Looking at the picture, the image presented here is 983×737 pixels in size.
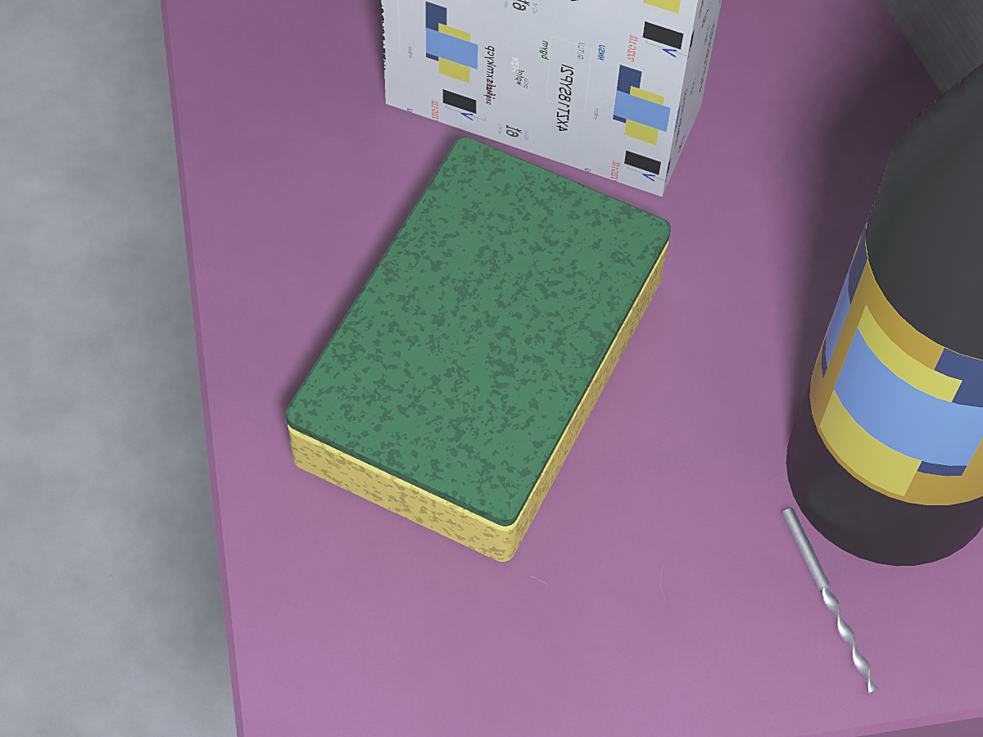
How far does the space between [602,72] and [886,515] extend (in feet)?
0.49

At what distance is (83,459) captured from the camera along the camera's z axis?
1265mm

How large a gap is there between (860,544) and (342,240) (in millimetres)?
179

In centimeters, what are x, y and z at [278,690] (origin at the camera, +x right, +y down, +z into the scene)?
(-5.7, 8.6, 49.7)

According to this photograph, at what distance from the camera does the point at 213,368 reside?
54.4cm

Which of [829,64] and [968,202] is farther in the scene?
[829,64]

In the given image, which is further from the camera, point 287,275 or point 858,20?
point 858,20

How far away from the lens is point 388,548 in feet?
1.70

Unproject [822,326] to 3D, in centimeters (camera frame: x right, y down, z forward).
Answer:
(9.8, -1.3, 55.6)

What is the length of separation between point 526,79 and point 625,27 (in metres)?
0.05

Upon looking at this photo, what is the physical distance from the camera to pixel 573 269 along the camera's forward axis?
52.8 centimetres

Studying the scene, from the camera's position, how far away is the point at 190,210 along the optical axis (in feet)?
1.87

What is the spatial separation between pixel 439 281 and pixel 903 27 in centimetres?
19.2

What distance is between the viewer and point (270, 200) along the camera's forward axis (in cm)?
57.4

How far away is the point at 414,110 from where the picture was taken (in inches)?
23.16

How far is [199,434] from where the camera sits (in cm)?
127.7
